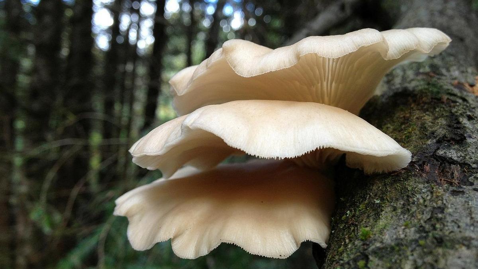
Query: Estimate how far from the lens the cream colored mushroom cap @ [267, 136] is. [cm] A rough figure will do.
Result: 12 cm.
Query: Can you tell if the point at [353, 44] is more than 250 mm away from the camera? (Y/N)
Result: N.
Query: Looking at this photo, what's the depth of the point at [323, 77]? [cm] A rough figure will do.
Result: 15 cm.
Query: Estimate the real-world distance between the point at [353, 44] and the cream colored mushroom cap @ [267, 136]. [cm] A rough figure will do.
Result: 4 cm.
